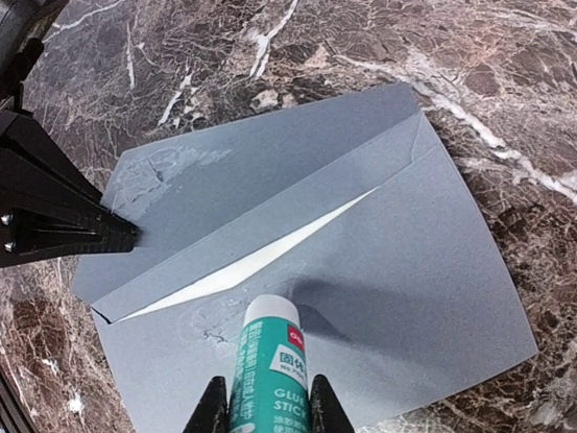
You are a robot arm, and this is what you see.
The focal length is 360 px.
Question: Does the surface at (43, 105) appear closer to the camera than the surface at (511, 46) in this picture? True or false?
Answer: false

Question: Going by depth from the camera, is the surface at (199, 356) the nearer one relative to the surface at (394, 200)? True or false?
Answer: false

Question: At what distance from the camera does the surface at (453, 23) appear, in m? Number only.
Answer: 0.15

Question: Which is closer: the surface at (255, 47), the surface at (376, 244)?
Answer: surface at (376, 244)

Question: Kindly provide the distance between the surface at (199, 356) and the surface at (376, 244). [m] Number only.
Answer: 0.10

Question: How far off is the surface at (453, 23) from the surface at (511, 46), in m? Number only.
Answer: 0.03

